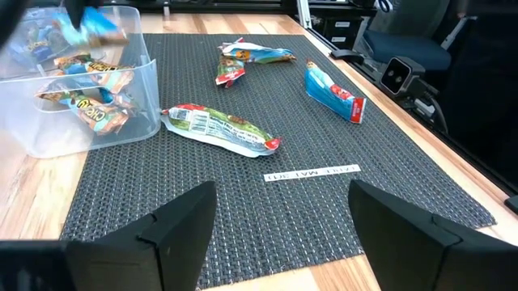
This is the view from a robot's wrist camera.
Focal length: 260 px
How far forward is the wrapper at (198, 122), measured from the fingertips along where the gripper points? Roughly is fine. Spell it out. Answer: eighteen centimetres
How far is the wrapper at (198, 122) displaced sideways from the gripper fingers? Roughly is fine. Spell it out. Answer: left eight centimetres
